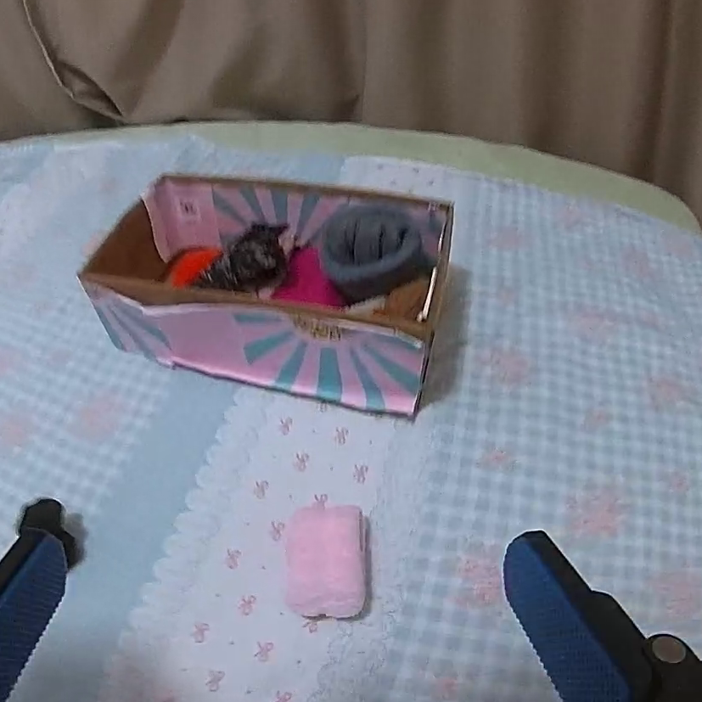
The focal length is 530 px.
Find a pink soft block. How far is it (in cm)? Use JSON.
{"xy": [324, 538], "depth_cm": 33.9}
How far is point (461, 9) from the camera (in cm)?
62.0
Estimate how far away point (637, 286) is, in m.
0.490
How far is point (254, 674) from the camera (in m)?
0.315
